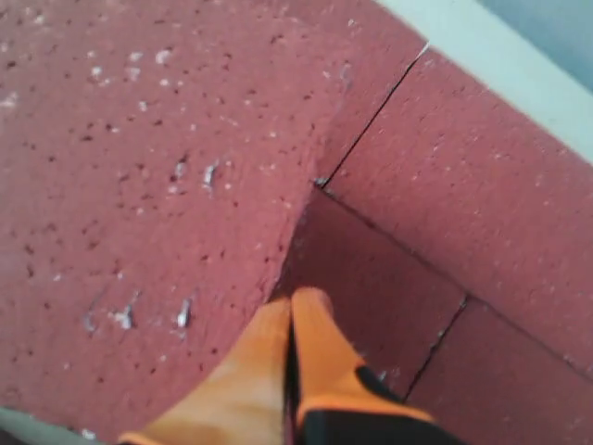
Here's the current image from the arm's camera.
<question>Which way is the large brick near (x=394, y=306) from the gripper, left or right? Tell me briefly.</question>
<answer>Should be right.</answer>
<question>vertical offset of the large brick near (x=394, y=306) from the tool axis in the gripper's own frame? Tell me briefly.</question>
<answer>The gripper should go 77 millimeters down.</answer>
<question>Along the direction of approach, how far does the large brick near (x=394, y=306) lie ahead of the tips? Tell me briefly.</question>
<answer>About 127 millimeters.</answer>
